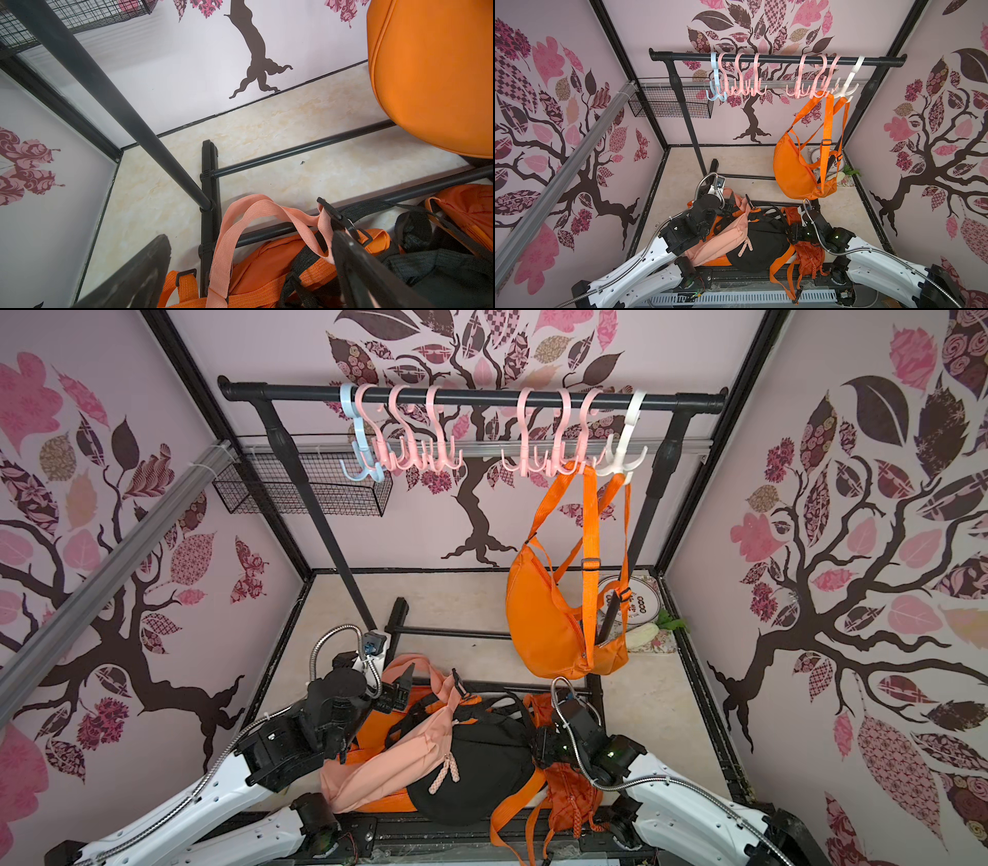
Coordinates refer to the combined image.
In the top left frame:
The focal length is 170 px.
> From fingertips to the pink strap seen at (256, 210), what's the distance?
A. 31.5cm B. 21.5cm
B. 21.5cm
